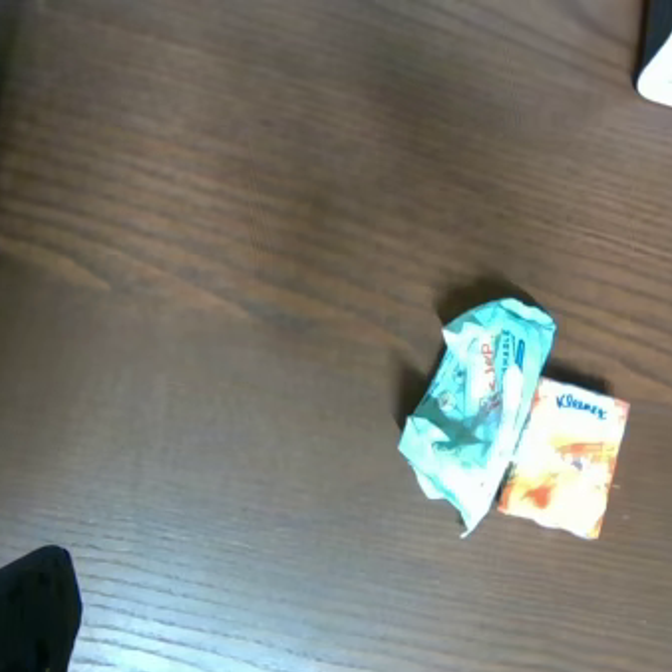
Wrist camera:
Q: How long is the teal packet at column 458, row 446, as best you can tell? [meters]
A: 0.107
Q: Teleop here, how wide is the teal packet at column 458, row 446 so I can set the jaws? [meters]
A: 0.048
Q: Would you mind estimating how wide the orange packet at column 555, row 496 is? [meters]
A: 0.050
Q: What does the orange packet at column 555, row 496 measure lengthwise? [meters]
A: 0.072
